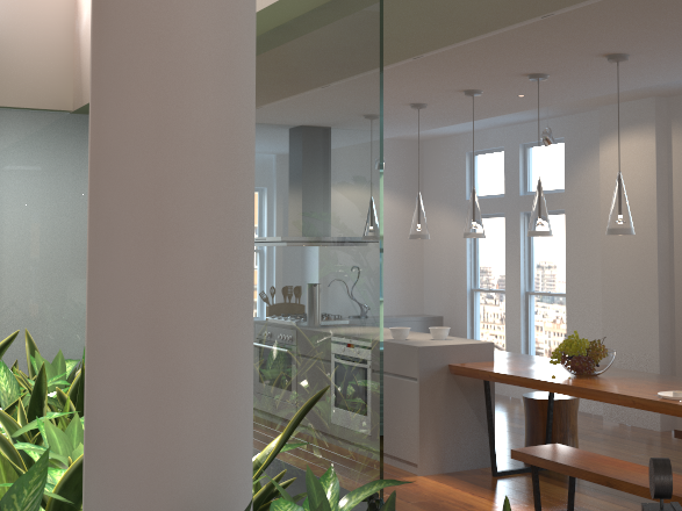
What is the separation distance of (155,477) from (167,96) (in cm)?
71

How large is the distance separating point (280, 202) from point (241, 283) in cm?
166

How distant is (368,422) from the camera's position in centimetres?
309

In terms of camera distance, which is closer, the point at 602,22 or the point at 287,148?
the point at 287,148

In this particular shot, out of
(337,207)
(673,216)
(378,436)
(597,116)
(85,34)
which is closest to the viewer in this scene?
(378,436)

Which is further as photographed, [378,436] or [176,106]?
[378,436]

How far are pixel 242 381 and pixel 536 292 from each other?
8.20 m

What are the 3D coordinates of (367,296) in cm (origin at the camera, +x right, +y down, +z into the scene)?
(8, 12, 309)

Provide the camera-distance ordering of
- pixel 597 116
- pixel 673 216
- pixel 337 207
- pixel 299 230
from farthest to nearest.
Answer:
pixel 597 116, pixel 673 216, pixel 299 230, pixel 337 207

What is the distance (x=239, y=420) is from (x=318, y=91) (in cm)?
162

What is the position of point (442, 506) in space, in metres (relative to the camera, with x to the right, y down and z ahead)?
(0.58, 1.42, 5.93)

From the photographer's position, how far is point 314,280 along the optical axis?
343 cm

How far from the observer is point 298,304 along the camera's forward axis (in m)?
3.55

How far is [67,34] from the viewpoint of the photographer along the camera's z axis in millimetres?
6077

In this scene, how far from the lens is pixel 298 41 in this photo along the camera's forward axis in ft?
11.7

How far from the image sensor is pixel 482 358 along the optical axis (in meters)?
6.94

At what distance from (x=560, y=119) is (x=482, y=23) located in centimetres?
608

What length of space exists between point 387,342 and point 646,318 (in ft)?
8.18

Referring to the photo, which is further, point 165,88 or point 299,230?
point 299,230

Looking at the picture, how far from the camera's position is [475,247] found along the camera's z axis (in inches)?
432

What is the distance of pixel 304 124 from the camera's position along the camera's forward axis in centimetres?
350

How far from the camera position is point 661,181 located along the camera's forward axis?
8.22 m

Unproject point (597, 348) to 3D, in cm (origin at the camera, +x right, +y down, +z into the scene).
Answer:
(154, 56, 613)
